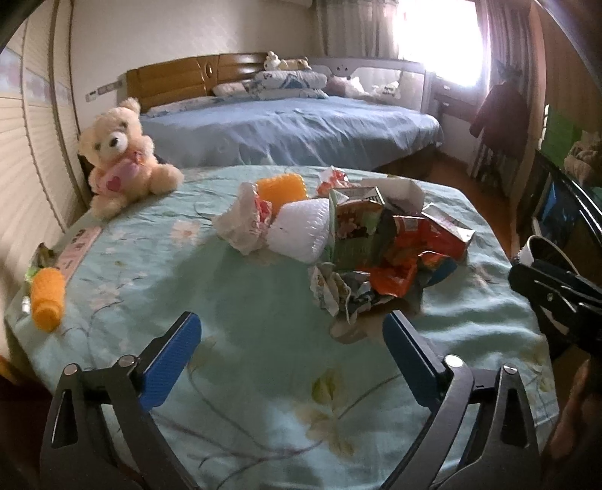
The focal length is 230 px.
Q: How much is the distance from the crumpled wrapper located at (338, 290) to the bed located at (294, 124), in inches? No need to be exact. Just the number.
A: 22
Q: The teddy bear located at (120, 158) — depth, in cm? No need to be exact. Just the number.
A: 30
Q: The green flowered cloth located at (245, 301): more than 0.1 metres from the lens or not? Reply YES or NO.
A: YES
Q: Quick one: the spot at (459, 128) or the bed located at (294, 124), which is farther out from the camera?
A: spot at (459, 128)
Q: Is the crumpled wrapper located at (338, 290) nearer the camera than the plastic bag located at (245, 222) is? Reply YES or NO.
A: YES
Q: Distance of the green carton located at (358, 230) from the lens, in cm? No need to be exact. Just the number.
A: 22
